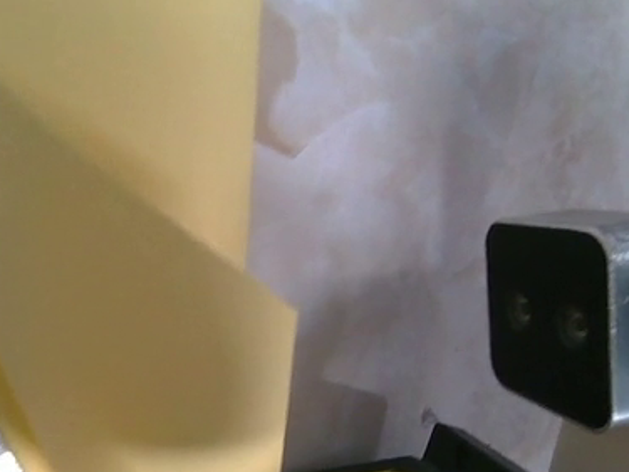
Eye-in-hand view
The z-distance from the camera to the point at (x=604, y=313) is 13 centimeters.
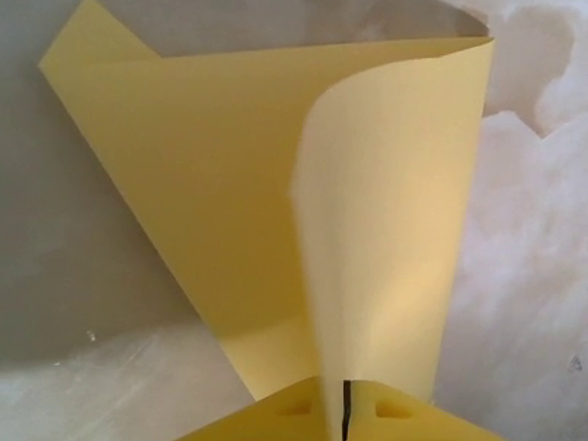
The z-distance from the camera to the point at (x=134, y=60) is 8 centimeters.
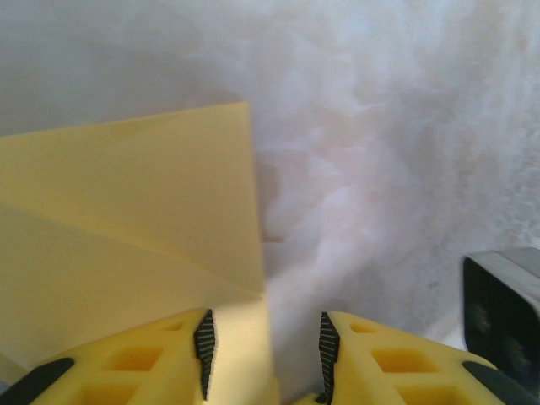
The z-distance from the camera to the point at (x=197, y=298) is 9 centimeters.
